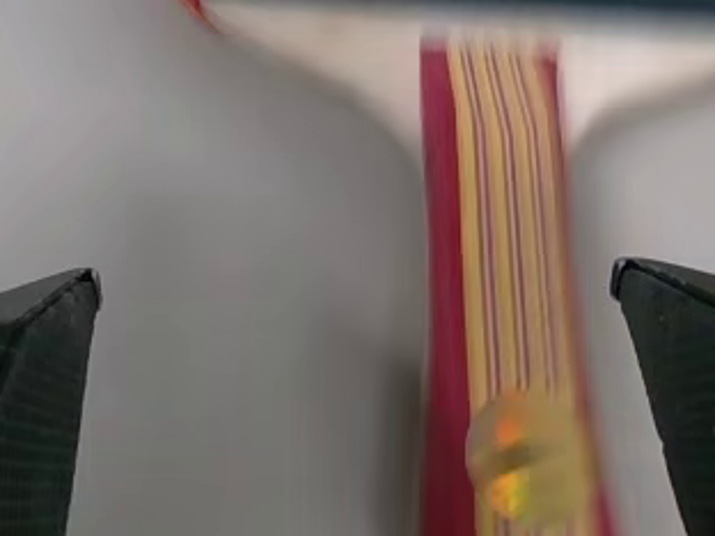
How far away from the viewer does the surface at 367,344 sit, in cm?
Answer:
The surface at 367,344 is at a depth of 15.0 cm.
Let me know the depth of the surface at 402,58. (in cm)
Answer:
From the viewpoint of this photo, the surface at 402,58 is 15.9 cm away.
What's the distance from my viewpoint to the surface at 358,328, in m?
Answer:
In this image, the depth of the surface at 358,328 is roughly 0.150 m.
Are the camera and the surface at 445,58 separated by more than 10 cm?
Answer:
yes
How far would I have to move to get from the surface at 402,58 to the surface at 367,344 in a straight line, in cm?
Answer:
Measured point to point, the surface at 402,58 and the surface at 367,344 are 5.1 cm apart.
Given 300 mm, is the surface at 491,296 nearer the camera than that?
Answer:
yes
